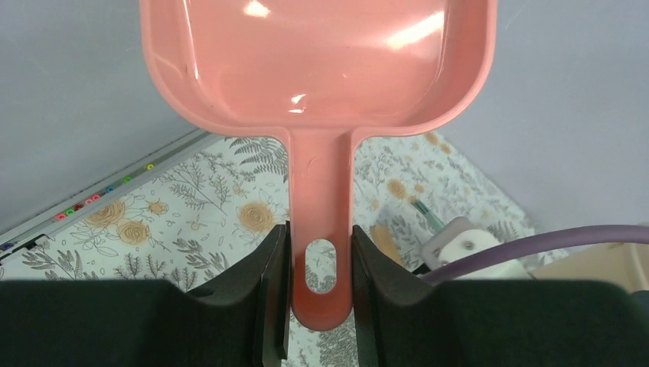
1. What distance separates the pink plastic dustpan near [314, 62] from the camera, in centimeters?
It's roughly 15.1 cm from the lens.
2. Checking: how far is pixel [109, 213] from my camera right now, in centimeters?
Roughly 35.8 cm.
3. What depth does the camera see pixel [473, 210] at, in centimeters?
Approximately 64.8 cm.
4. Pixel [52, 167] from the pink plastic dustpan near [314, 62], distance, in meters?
About 0.336 m, straight-line.
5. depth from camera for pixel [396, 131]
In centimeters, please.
It's about 12.9 cm away.
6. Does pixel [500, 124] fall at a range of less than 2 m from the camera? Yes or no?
yes
